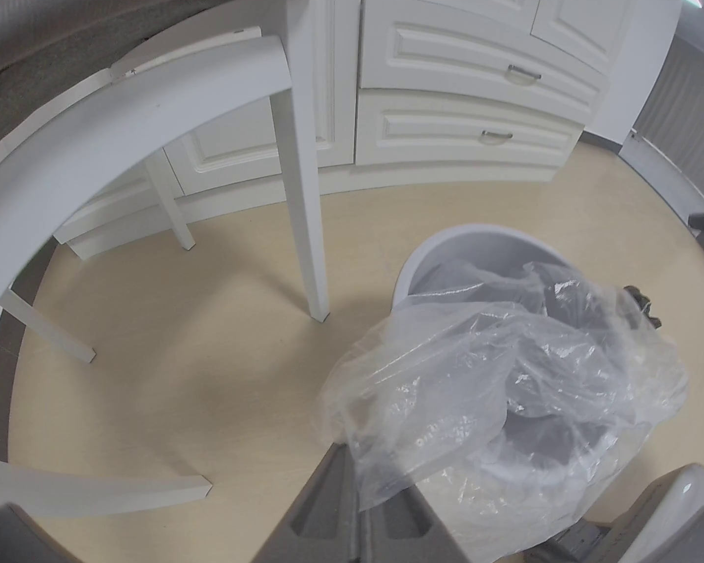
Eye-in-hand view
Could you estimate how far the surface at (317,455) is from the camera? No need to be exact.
31 centimetres.

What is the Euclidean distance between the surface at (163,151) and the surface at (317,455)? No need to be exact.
62 centimetres.

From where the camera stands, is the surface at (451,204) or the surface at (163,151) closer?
The surface at (163,151).

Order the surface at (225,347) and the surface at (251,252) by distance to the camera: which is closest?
The surface at (225,347).

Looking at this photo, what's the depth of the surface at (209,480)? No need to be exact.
27 centimetres.

